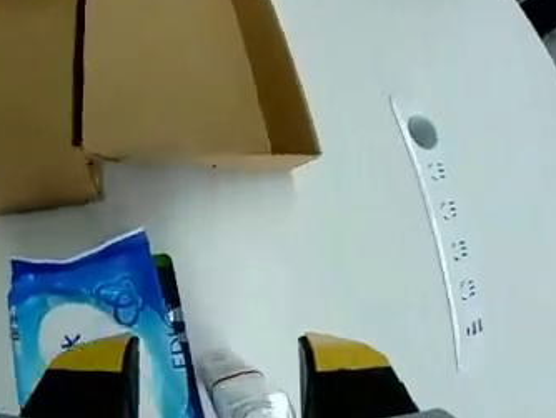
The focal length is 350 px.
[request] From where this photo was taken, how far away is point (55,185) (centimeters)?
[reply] around 18.1 cm
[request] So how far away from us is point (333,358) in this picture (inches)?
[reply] around 3.8 in
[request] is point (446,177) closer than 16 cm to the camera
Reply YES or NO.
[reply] NO
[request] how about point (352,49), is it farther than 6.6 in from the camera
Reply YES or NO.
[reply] YES
